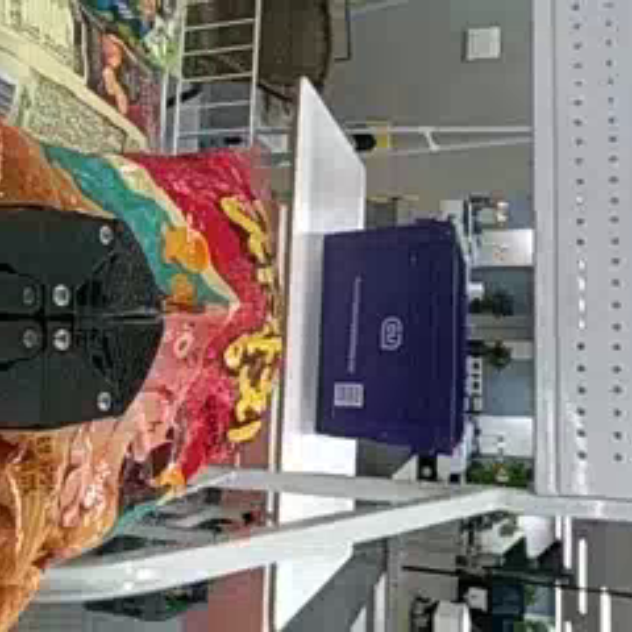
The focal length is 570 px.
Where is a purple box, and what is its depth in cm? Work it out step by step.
Pixel: (393, 275)
Edges: (390, 442), (399, 226)
Span in the image = √((399 - 390)² + (442 - 226)²) = 216 px
Physical span ≈ 50.2 cm
Distance from the camera = focal length × physical span / span in the image = 570 × 50.2 / 216 = 132.5 cm
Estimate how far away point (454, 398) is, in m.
1.380
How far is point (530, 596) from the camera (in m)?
7.210
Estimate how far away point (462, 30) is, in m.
2.248
